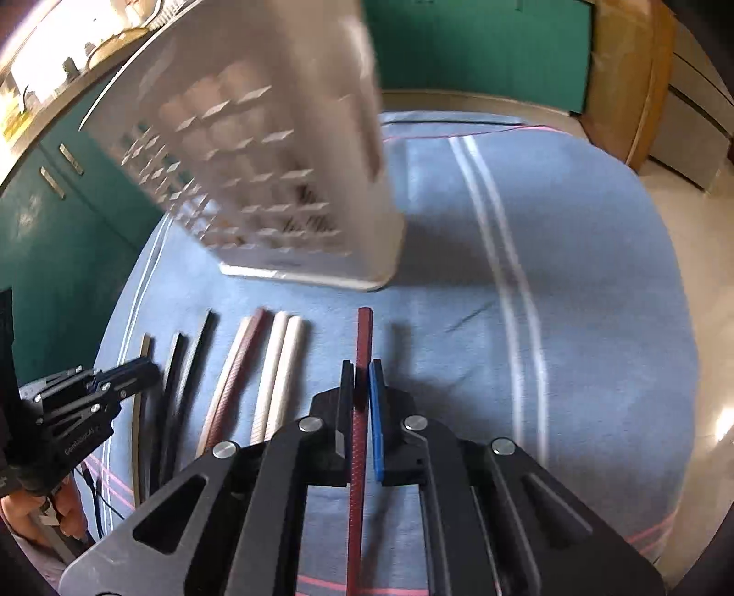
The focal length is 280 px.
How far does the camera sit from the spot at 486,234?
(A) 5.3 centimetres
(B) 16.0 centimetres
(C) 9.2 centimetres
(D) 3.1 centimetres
B
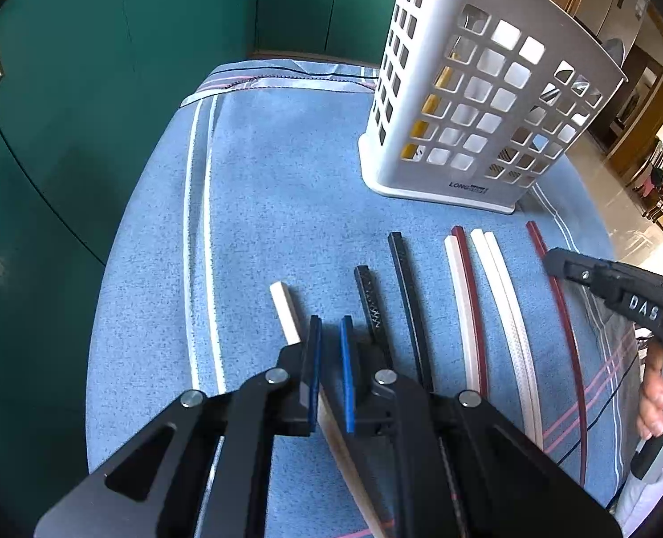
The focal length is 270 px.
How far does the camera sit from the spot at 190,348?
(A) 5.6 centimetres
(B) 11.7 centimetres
B
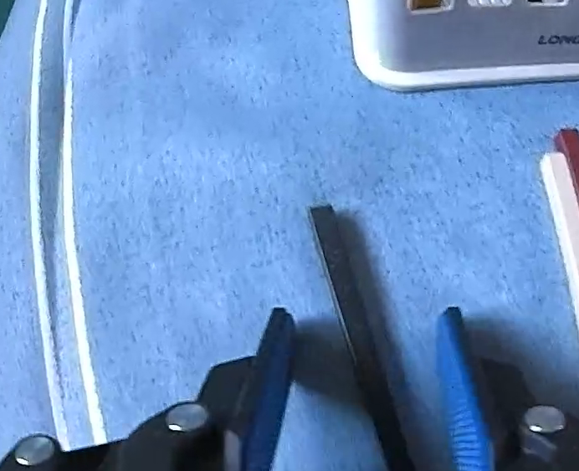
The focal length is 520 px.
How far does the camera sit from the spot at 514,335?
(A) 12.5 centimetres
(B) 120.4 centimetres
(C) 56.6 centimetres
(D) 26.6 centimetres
A
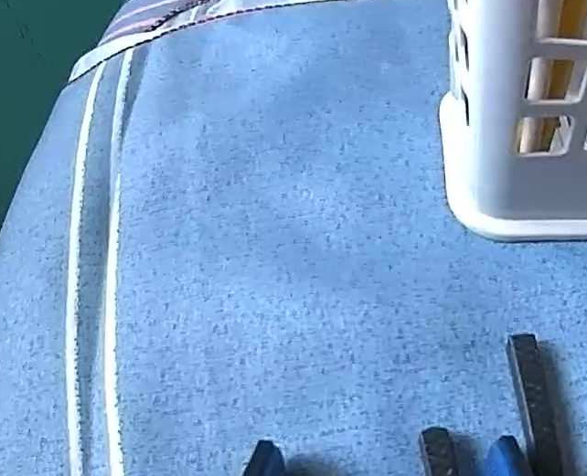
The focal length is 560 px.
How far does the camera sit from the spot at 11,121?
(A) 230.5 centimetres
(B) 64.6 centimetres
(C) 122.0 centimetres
B
